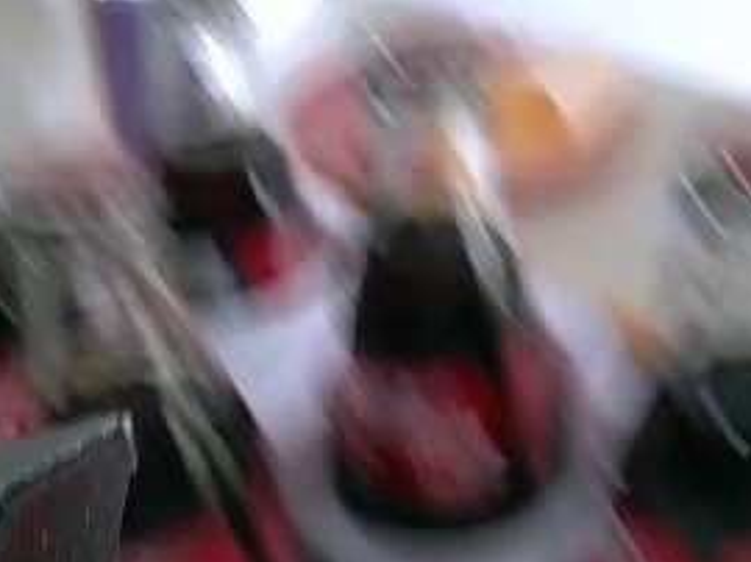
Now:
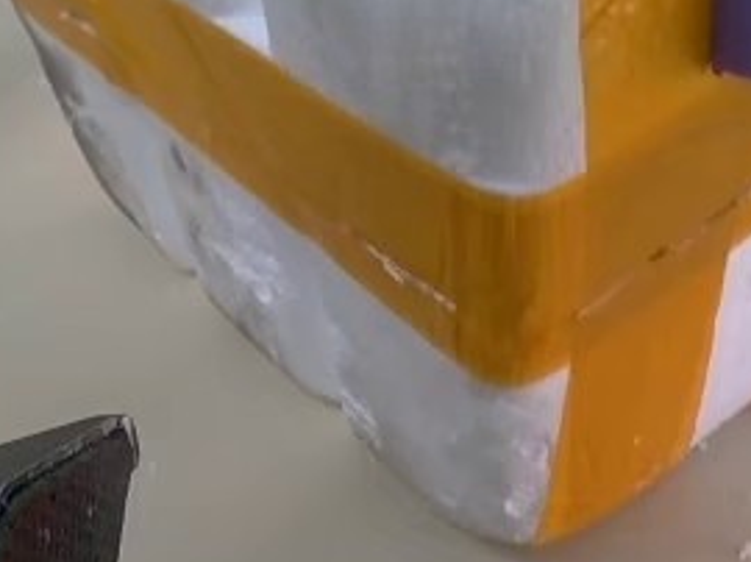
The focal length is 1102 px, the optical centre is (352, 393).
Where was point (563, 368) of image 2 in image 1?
out of view
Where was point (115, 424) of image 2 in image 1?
on the gripper
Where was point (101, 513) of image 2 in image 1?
on the gripper
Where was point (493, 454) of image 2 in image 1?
out of view
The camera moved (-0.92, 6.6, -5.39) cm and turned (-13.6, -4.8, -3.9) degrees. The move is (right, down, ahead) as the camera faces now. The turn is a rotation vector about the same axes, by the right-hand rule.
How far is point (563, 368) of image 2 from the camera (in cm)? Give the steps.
Match in image 1: out of view, so can't triangulate
Depth by eye ≈ 22.2 cm
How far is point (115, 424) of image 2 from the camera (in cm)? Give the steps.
Match in image 1: it moves with the camera, so can't triangulate
Depth by eye ≈ 10.0 cm
